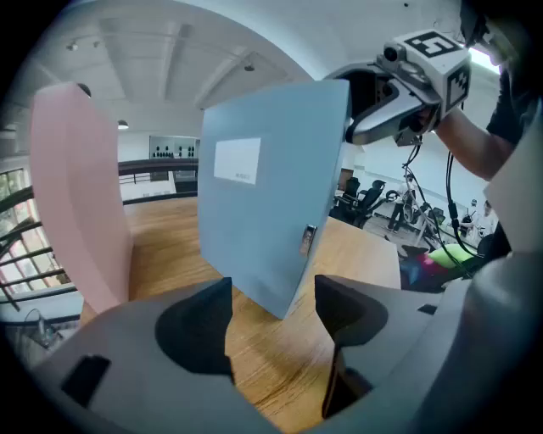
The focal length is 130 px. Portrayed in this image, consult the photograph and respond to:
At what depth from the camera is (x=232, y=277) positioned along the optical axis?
0.742 ft

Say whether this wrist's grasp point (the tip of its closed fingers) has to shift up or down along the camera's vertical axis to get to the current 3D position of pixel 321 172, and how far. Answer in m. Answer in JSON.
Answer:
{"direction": "up", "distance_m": 0.093}

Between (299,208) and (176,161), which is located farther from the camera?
(176,161)

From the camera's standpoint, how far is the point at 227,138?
0.536 ft

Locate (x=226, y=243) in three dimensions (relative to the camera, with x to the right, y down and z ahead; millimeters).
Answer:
(-81, 49, 213)

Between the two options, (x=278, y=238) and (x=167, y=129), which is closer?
(x=278, y=238)

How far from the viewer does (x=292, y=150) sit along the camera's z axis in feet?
0.395

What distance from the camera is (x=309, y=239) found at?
0.427 ft

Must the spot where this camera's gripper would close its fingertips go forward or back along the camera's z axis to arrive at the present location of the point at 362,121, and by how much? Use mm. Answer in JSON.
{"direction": "back", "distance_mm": 23}

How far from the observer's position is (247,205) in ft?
0.551

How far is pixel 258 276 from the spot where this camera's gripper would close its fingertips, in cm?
9.1

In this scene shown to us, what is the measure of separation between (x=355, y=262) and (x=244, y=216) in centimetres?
37.2

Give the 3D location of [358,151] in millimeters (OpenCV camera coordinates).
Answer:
(3069, -2313, 3814)

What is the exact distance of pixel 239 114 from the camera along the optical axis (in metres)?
0.144

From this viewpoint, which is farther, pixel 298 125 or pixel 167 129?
pixel 167 129

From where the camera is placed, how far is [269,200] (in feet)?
0.484

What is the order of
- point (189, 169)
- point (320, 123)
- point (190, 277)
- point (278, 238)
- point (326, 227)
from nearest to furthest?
point (320, 123), point (278, 238), point (190, 277), point (326, 227), point (189, 169)

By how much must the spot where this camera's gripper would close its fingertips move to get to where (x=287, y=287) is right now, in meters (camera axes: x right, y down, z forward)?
(0.011, 0.044, 0.049)

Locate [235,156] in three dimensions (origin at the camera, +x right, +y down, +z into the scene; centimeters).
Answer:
(-5.1, -8.1, 16.2)

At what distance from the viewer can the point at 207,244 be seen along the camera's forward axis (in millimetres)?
253

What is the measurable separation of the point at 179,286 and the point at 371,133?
365 mm

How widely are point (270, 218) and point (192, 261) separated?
246 mm

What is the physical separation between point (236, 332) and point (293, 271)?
136 mm

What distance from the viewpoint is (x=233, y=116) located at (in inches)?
5.90

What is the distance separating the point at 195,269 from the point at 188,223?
0.248 meters

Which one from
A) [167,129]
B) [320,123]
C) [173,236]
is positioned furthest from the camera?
[167,129]

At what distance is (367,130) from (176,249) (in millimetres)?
433
